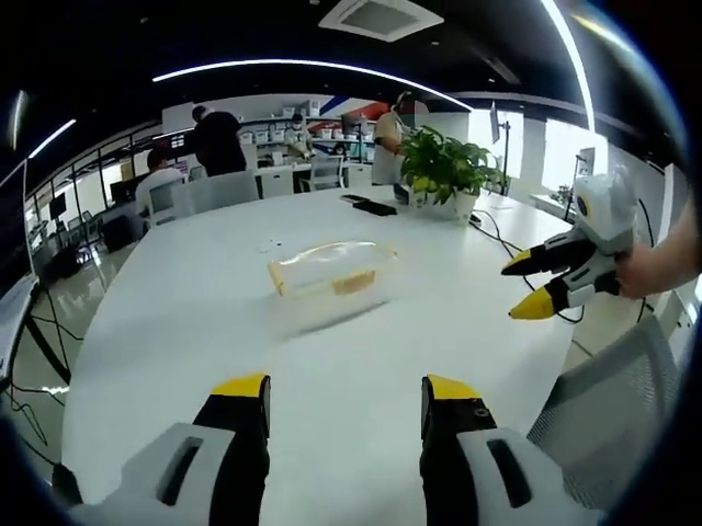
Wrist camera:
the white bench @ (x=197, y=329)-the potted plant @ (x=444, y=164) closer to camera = white bench
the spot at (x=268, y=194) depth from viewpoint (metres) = 2.85
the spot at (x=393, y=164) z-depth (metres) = 1.54
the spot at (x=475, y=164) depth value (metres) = 0.60
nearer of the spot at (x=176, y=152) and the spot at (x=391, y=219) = spot at (x=391, y=219)
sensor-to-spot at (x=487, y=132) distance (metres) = 4.56
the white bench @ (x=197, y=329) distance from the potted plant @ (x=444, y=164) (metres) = 0.77
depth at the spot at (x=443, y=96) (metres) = 4.31
